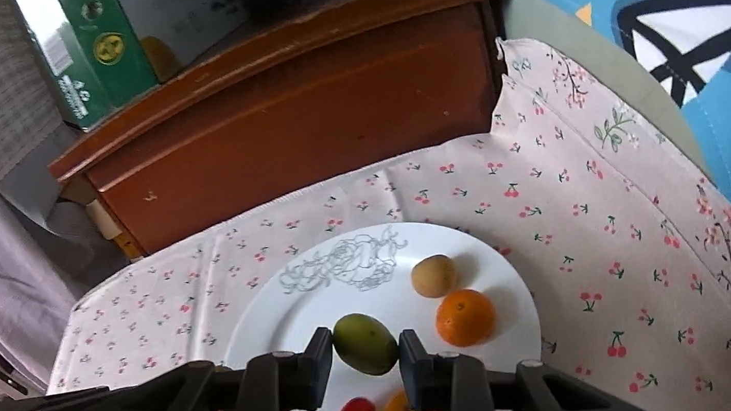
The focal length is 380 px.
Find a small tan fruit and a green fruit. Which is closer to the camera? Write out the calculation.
Small tan fruit: pixel (435, 274), depth ≈ 23.1 cm
Green fruit: pixel (364, 343), depth ≈ 13.5 cm
Depths: 13.5 < 23.1
Answer: green fruit
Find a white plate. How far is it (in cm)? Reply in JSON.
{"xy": [358, 271], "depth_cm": 28.3}
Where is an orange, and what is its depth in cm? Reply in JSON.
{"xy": [464, 323], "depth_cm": 19.9}
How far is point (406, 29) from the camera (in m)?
0.287
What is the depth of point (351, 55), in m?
0.298
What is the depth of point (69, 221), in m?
0.476
